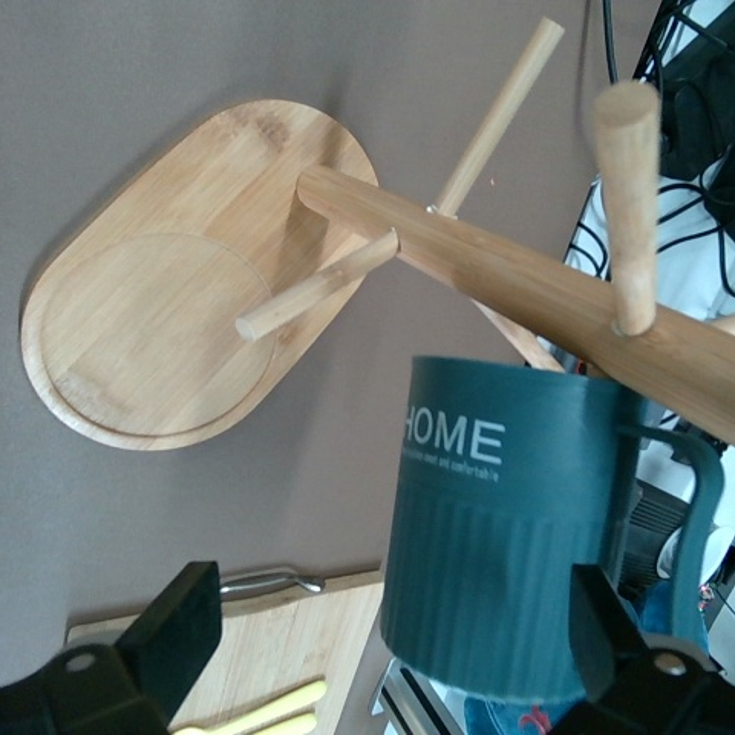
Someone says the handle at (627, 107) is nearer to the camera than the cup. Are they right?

yes

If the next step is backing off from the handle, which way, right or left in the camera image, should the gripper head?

left

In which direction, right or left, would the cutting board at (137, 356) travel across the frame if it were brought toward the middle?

right

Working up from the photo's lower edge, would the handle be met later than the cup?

yes

